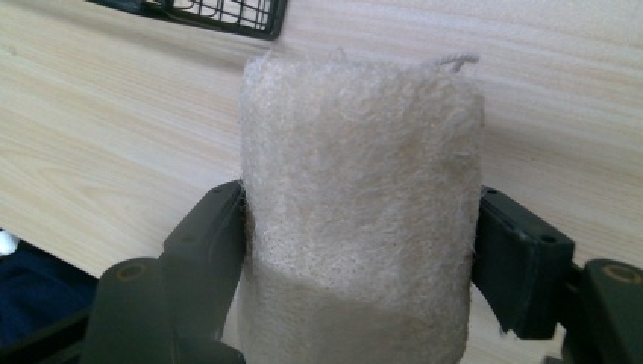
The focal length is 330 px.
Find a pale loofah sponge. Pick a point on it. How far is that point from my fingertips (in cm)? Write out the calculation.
Where the fingertips would meet: at (346, 207), depth ~ 11.2 cm
Pale loofah sponge: at (360, 129), depth ~ 6.7 cm
Ahead = object depth - fingertip depth = 6.7 - 11.2 = -4.5 cm
Right of the fingertips ~ -0.1 cm
Down from the fingertips ~ -1.9 cm
Straight-line distance = sqrt(ahead**2 + right**2 + down**2) = sqrt((-4.5)**2 + (-0.1)**2 + (-1.9)**2) = 4.9 cm
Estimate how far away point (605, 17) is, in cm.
12.0
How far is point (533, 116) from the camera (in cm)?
13.6
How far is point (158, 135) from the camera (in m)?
0.197
